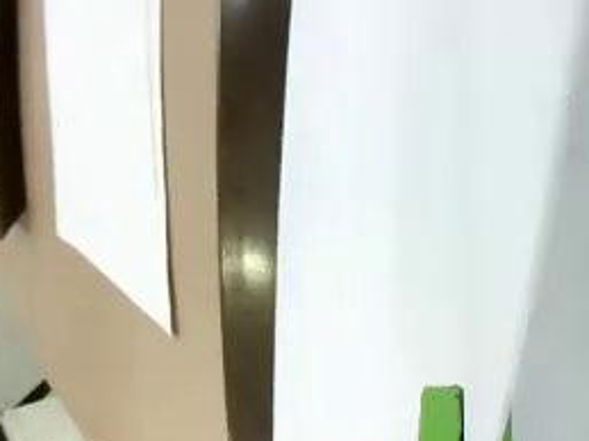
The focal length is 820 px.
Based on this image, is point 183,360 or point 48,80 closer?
point 183,360

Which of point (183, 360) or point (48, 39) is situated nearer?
point (183, 360)

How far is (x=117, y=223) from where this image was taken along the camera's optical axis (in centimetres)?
50.0

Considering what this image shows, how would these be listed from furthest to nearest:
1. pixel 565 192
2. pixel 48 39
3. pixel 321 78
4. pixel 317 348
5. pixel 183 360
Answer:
pixel 48 39 > pixel 183 360 > pixel 317 348 > pixel 321 78 > pixel 565 192

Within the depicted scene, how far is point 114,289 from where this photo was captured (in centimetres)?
53.4

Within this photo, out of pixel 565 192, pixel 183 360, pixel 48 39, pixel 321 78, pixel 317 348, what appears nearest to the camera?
pixel 565 192

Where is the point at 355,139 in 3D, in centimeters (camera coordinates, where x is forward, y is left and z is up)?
(25.9, -1.9, 2.6)

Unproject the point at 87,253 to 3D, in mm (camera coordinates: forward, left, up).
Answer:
(573, 148, -24)

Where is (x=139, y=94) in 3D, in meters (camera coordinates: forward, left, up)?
(0.431, 0.084, 0.066)

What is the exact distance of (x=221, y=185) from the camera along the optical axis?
0.976 feet

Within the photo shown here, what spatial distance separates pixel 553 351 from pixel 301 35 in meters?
0.136

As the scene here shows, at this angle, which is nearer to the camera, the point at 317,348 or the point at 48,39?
the point at 317,348

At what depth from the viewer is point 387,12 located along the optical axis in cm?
23.5

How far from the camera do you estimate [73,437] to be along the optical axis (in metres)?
0.980

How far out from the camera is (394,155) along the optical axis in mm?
244

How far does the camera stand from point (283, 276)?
1.016 feet

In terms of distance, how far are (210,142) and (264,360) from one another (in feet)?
0.338

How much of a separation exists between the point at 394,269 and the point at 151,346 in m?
0.272

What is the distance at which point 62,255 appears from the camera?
64.1 centimetres

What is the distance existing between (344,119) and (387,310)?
0.063 metres

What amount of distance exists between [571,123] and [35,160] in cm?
56.4

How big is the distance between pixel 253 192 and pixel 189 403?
0.197m

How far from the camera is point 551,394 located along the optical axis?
0.203 meters
